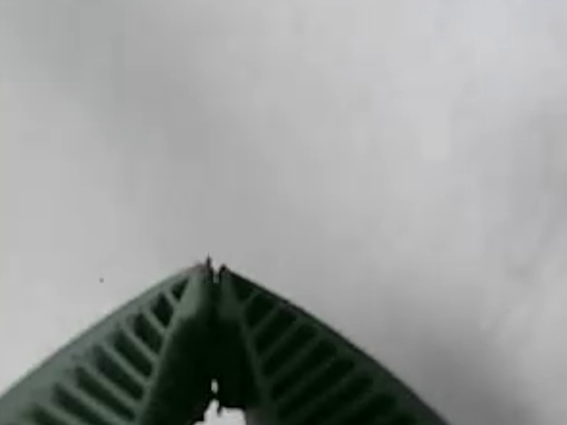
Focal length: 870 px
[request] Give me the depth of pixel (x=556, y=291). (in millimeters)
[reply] It's roughly 268 millimeters from the lens.
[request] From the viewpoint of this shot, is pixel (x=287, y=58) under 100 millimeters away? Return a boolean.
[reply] false
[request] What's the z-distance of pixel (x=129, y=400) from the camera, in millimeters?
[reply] About 99 millimeters from the camera.
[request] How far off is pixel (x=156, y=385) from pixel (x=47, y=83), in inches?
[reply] Estimated: 8.0 inches.
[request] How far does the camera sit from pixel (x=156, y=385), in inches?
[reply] Approximately 4.1 inches.
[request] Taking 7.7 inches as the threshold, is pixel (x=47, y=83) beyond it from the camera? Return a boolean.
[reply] true
